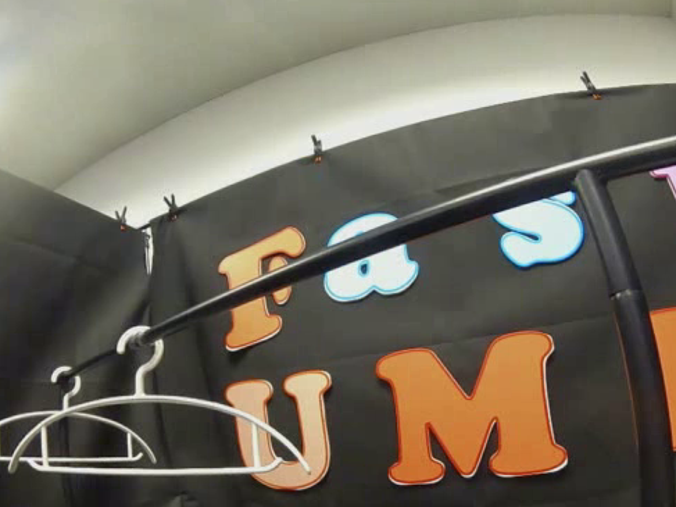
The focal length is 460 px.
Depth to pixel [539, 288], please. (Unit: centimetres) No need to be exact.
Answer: Estimated at 93 cm.
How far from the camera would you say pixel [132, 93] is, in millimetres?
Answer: The camera is 2554 mm from pixel [132, 93].
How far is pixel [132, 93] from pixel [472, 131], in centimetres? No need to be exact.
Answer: Approximately 231 cm.
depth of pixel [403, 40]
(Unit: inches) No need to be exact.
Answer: It's about 93 in away.
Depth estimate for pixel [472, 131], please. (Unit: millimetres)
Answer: The depth is 1218 mm.
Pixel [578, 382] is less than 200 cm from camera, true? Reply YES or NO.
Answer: YES
